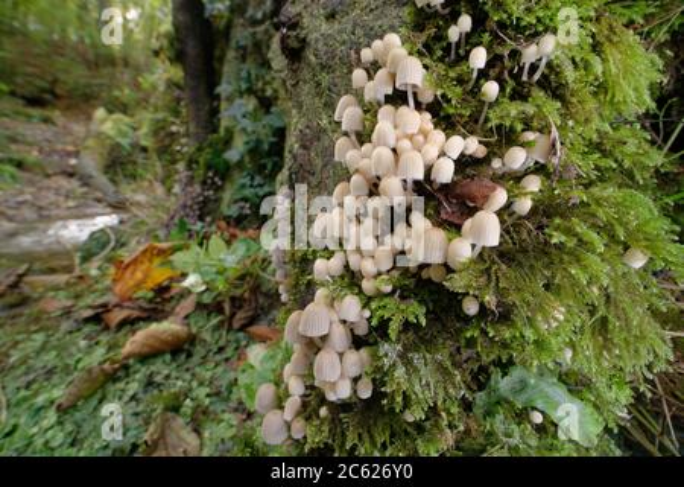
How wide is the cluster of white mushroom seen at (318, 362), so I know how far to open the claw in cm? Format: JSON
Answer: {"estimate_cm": 4.3}
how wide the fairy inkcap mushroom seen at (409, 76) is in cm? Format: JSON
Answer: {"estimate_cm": 1.1}
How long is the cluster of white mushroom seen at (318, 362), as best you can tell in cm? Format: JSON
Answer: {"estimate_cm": 7.0}
